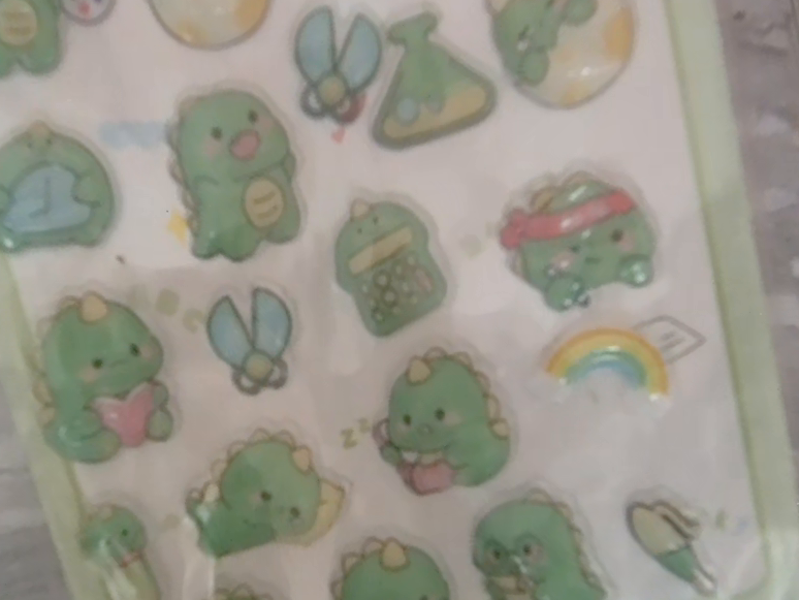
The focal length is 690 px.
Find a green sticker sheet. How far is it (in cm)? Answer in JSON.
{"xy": [325, 271], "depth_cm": 9.2}
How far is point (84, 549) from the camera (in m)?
0.092
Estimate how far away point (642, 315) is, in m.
0.098
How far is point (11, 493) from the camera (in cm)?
9.0
